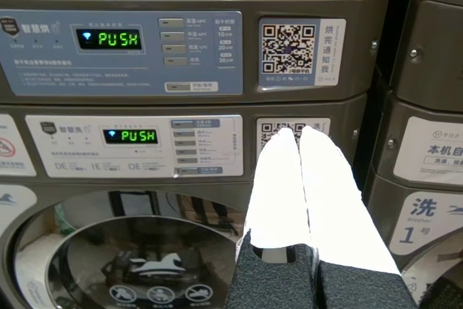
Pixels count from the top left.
Ignoring how they appear in the image, which is bigger: the warning label or the QR sticker? -> warning label
The warning label is the target. Which way does the QR sticker have to move in the image to reach it, right or left? -> right
The warning label remains still. In the picture, must the QR sticker travel down or up to get to it? -> down
